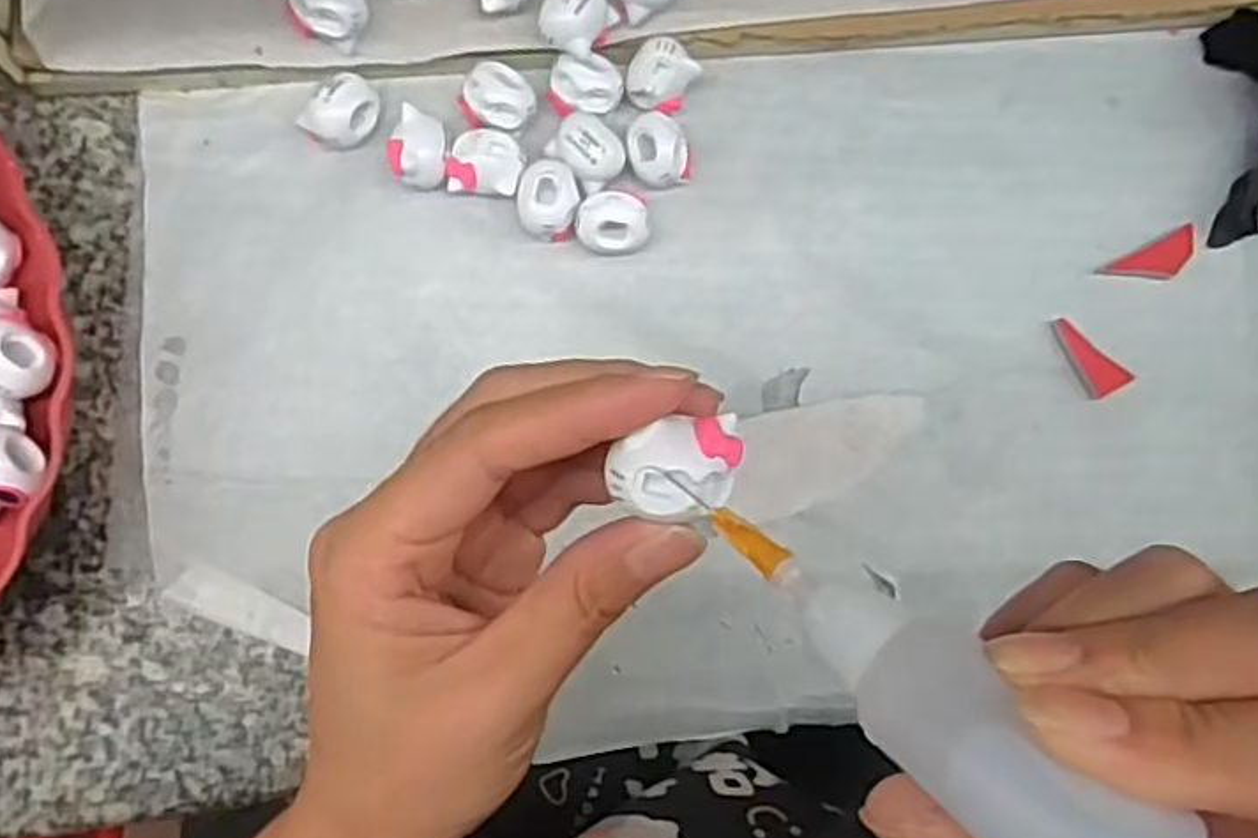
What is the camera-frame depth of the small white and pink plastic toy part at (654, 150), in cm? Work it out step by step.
Edges: (657, 111), (657, 188)
Real span parallel to the image plane ≈ 2.7 cm
Apparent span = 188 − 111 = 77 px
Focal length ≈ 1030 px
Depth = focal length × real span / apparent span = 1030 × 2.7 / 77 = 36.1 cm
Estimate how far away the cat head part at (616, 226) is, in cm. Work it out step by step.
Edges: (574, 223), (649, 223)
Real span parallel to the image plane ≈ 2.7 cm
Apparent span = 649 − 574 = 75 px
Depth = focal length × real span / apparent span = 1030 × 2.7 / 75 = 37.1 cm
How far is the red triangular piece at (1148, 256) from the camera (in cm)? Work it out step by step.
Edges: (1098, 274), (1192, 224)
Real span parallel to the image plane ≈ 3.9 cm
Apparent span = √((1192 − 1098)² + (274 − 224)²) = 106 px
Depth = focal length × real span / apparent span = 1030 × 3.9 / 106 = 37.9 cm
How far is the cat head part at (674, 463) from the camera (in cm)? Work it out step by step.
Edges: (604, 464), (741, 463)
Real span parallel to the image plane ≈ 2.6 cm
Apparent span = √((741 − 604)² + (464 − 463)²) = 137 px
Depth = focal length × real span / apparent span = 1030 × 2.6 / 137 = 19.5 cm
